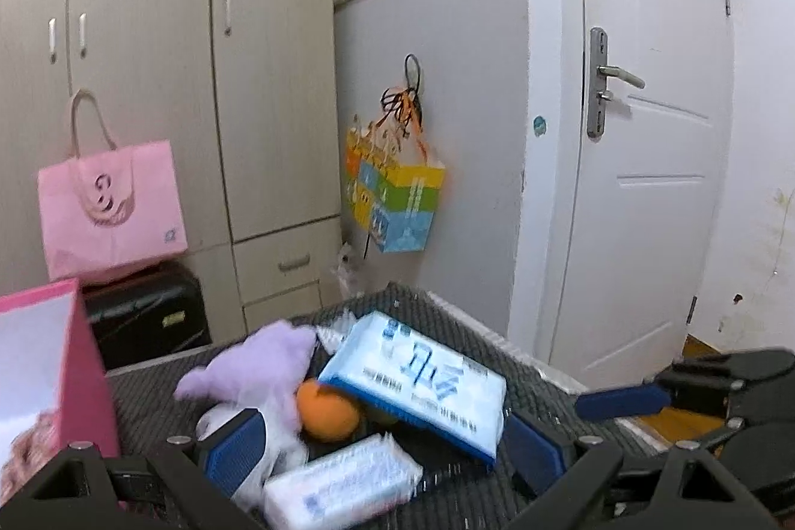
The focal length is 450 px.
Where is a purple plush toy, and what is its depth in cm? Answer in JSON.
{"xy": [266, 366], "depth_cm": 32.5}
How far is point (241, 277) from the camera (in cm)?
118.3
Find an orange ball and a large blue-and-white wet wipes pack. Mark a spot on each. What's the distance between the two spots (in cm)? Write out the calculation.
Orange ball: at (330, 416), depth ≈ 28.9 cm
Large blue-and-white wet wipes pack: at (386, 364), depth ≈ 29.0 cm
Difference across the image ≈ 5.1 cm
Depth difference = 29.0 - 28.9 = 0.1 cm
Straight-line distance = sqrt(difference across the image^2 + depth difference^2) = sqrt(5.1^2 + 0.1^2) = 5.1 cm
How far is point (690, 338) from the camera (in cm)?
138.2
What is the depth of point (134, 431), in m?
0.301
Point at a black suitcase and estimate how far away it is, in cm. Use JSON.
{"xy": [149, 315], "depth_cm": 82.7}
